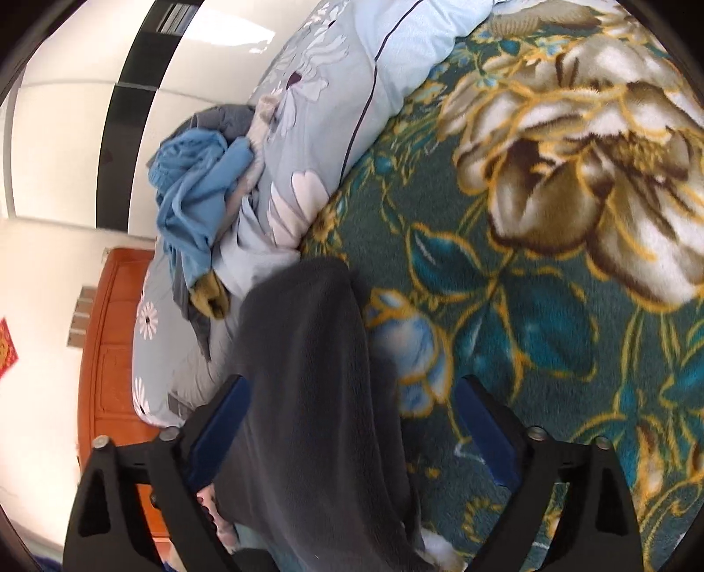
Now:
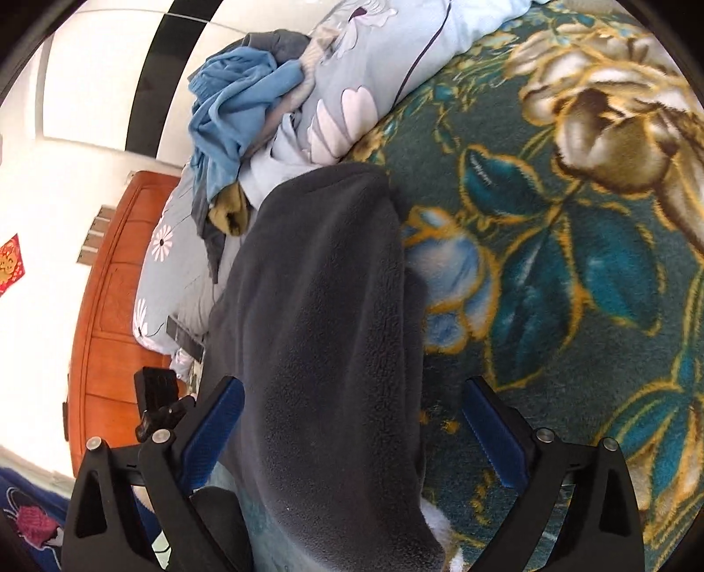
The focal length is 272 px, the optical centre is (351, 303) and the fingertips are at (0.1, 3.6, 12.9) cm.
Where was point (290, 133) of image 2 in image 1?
[251, 217]
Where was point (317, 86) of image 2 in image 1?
[267, 164]
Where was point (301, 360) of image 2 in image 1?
[301, 439]
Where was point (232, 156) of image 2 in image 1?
[203, 248]
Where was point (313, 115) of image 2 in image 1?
[269, 198]
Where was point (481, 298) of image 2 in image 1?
[439, 371]
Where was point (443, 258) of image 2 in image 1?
[404, 337]
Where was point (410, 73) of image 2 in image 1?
[350, 148]
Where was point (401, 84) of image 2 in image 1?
[344, 159]
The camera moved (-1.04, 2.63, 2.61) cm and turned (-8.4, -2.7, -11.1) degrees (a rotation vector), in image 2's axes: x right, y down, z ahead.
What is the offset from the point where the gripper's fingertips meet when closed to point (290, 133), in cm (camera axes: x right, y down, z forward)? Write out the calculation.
Same point in image 1: (251, 217)
Lens distortion: too large to triangulate
Depth ~ 25.6 cm
Right of the camera ~ -6.8 cm
Down from the camera ~ -19.0 cm
From the fingertips = (right, down, depth) - fingertips = (-6.8, -19.0, 25.6) - (0.1, 3.6, 12.9) = (-6.9, -22.6, 12.7) cm
Is that point where the fingertips would close? no
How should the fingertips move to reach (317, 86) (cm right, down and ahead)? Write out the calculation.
Same point in image 1: (267, 164)
Lens distortion: too large to triangulate
Depth ~ 20.3 cm
Right of the camera ~ -3.4 cm
Down from the camera ~ -21.5 cm
From the fingertips = (right, down, depth) - fingertips = (-3.4, -21.5, 20.3) - (0.1, 3.6, 12.9) = (-3.5, -25.1, 7.4) cm
Is that point where the fingertips would close? no
